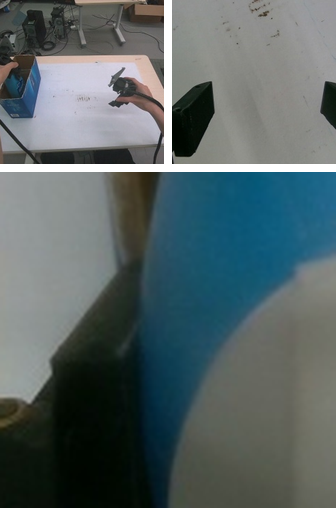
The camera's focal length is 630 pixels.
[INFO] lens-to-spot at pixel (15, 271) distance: 0.323 metres
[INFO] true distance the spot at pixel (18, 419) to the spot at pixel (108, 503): 0.017 metres
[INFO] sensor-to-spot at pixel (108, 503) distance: 0.092 metres
